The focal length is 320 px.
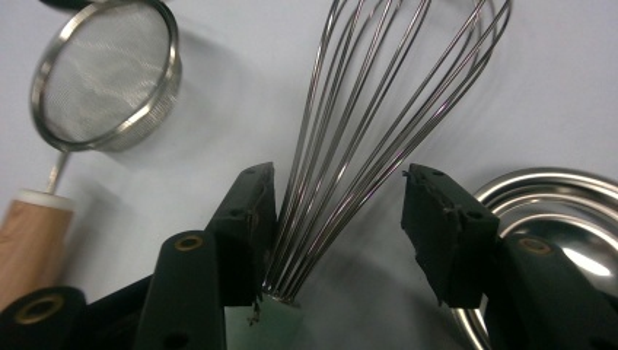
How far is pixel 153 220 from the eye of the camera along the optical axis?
12.6 cm

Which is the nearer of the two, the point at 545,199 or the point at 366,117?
the point at 545,199

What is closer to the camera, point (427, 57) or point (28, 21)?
point (427, 57)

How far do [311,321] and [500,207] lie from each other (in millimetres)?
73

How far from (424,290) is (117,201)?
0.124 metres

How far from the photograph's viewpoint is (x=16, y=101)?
0.520ft

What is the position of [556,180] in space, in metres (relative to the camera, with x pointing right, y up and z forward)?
(0.080, -0.002, 0.102)

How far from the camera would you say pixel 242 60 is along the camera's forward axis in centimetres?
15.1

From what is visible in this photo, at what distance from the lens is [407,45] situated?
0.143 m

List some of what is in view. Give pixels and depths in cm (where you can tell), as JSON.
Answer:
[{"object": "whisk", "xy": [379, 80], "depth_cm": 13.8}, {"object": "mesh strainer", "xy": [105, 76]}, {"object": "small steel scoop", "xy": [561, 212], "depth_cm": 10.2}]

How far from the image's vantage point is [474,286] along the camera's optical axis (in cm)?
7.1

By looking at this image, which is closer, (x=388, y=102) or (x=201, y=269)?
(x=201, y=269)

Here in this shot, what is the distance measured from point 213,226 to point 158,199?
0.239ft

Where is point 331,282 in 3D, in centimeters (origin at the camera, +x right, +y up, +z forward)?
(0.8, -3.7, 11.0)

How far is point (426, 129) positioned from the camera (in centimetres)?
12.7

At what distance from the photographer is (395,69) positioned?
13.9cm

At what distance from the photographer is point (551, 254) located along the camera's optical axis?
0.199 feet

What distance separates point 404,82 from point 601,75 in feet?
0.252
